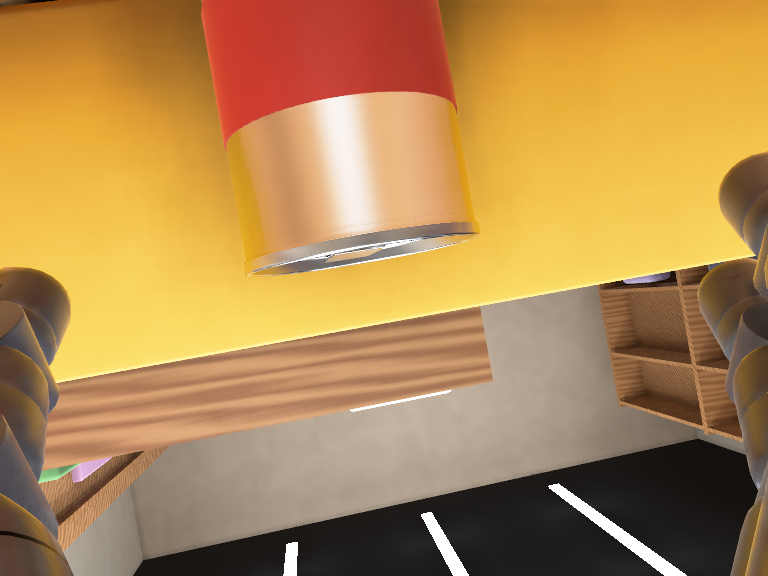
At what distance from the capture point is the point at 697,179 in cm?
21.8

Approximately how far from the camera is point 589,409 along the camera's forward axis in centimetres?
671.0

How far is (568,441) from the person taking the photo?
6.67 metres

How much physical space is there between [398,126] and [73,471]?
343.2cm

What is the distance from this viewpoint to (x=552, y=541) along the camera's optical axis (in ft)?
16.22

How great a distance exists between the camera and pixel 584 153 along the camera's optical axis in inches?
8.38

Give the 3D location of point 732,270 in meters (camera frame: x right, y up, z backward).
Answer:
(0.071, 0.004, -0.125)

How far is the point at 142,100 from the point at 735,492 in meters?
6.19

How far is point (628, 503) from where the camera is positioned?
5.42m

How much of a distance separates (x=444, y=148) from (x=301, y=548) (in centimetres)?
612.3

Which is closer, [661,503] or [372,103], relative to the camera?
[372,103]

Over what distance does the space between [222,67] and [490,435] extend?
673.0 cm

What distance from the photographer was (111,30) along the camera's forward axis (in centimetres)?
19.5

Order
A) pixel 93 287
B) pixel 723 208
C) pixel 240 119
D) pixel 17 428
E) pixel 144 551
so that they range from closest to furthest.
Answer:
pixel 17 428
pixel 723 208
pixel 240 119
pixel 93 287
pixel 144 551

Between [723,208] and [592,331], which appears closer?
[723,208]

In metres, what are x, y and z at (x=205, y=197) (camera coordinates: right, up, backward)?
(-0.057, 0.029, -0.197)

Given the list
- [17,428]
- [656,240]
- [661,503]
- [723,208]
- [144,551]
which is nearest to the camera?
[17,428]

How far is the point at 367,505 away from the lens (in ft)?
20.98

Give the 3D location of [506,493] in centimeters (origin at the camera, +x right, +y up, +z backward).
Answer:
(122.8, -206.0, -619.4)

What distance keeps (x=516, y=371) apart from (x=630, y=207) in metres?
6.61

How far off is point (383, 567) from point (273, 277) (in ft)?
17.46

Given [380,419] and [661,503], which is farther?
[380,419]

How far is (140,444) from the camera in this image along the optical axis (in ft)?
4.64
